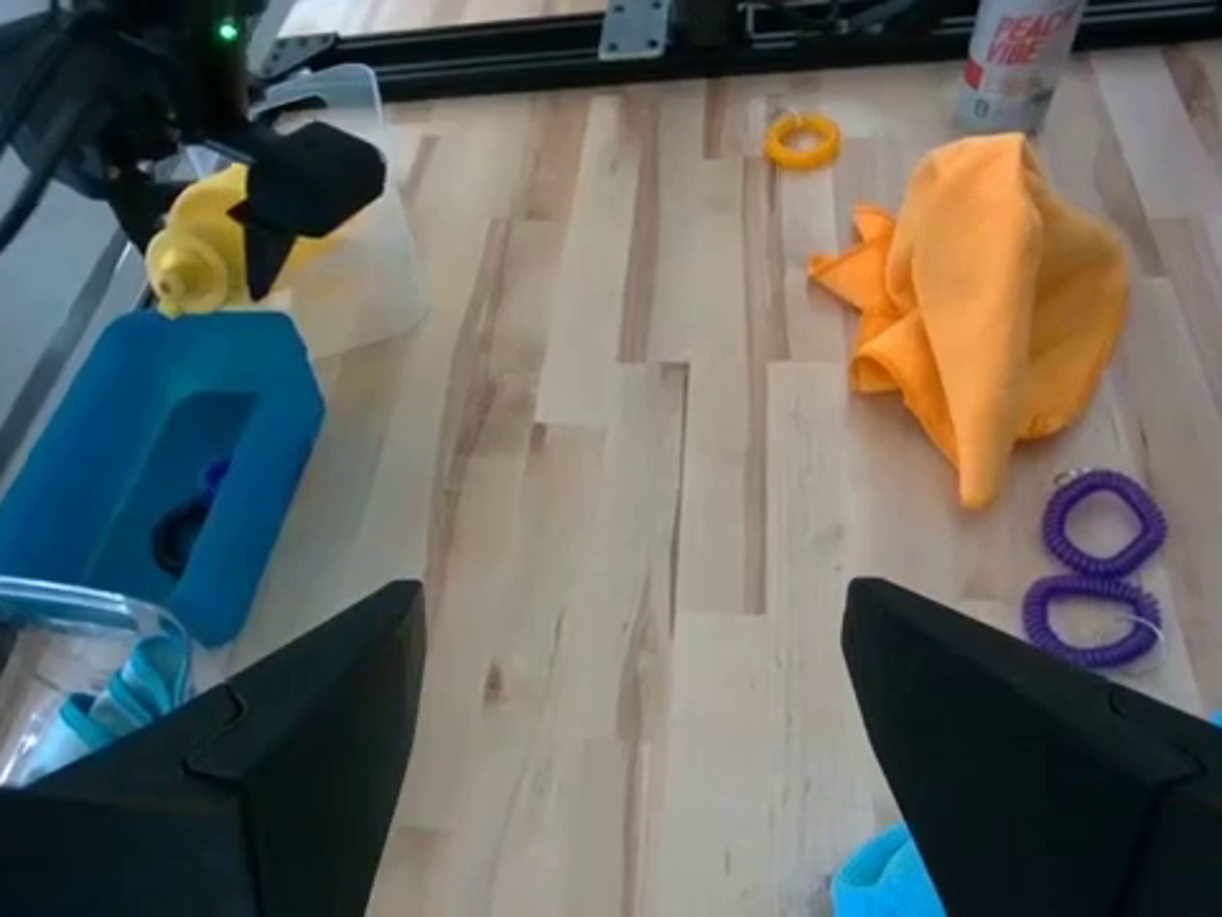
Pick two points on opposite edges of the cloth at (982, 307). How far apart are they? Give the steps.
Physical size ≈ 13.6 cm
Edge pixels: (897, 218), (1081, 412)
Size in pixels = √((1081 − 897)² + (412 − 218)²) = 267 px
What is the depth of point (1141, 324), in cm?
44.6
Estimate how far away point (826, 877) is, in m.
0.329
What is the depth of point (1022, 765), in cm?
7.2
